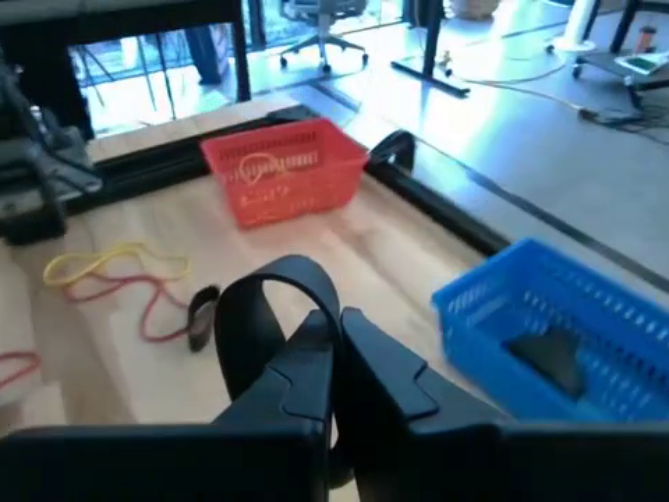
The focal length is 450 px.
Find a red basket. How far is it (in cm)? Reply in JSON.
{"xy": [304, 173], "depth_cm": 43.8}
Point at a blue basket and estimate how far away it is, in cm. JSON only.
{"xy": [657, 364], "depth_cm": 29.2}
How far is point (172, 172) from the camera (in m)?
0.53
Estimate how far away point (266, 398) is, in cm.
6.3
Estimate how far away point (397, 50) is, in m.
3.54
